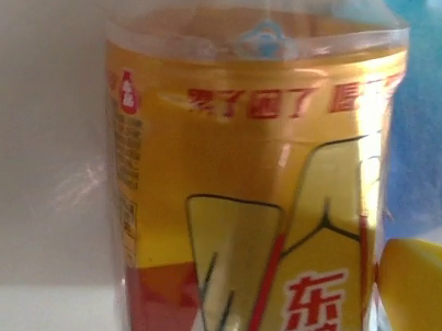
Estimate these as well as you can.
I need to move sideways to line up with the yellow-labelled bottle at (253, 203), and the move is 12 millimeters right.
